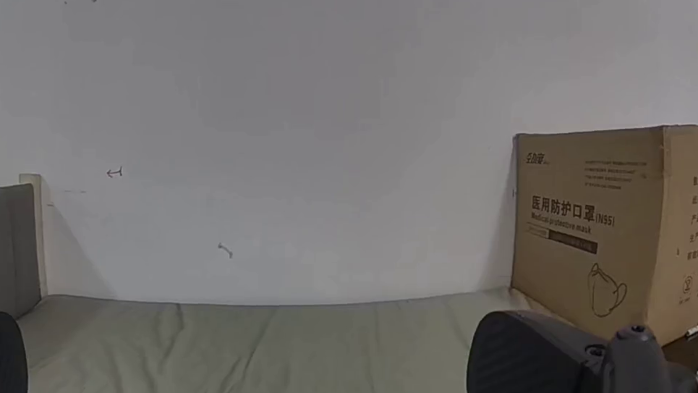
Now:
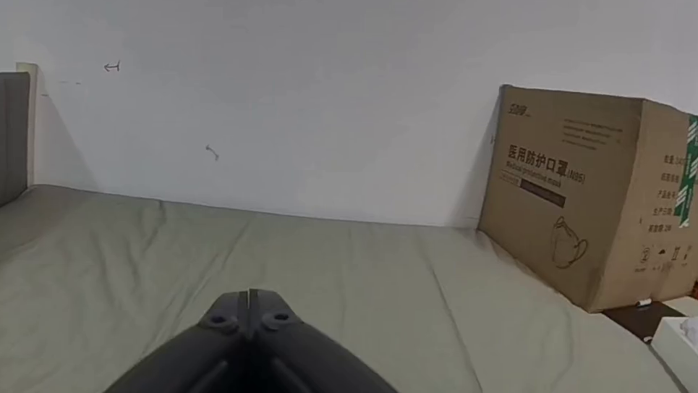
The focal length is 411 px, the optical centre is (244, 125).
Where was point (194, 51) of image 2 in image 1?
[196, 149]
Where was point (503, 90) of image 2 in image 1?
[517, 139]
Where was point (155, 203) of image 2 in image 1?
[172, 306]
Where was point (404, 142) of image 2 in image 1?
[423, 213]
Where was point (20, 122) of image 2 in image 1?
[27, 235]
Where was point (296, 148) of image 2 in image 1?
[311, 236]
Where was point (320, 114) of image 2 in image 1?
[331, 198]
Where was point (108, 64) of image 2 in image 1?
[111, 170]
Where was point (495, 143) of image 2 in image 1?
[517, 196]
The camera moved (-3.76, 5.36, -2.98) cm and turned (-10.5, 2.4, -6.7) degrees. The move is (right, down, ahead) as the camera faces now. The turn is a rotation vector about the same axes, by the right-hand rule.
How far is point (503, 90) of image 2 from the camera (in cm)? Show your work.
In image 1: (517, 139)
Lens distortion: too large to triangulate
Depth ≈ 120.3 cm
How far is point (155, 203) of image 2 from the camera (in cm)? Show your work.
In image 1: (172, 306)
Lens distortion: too large to triangulate
Depth ≈ 119.6 cm
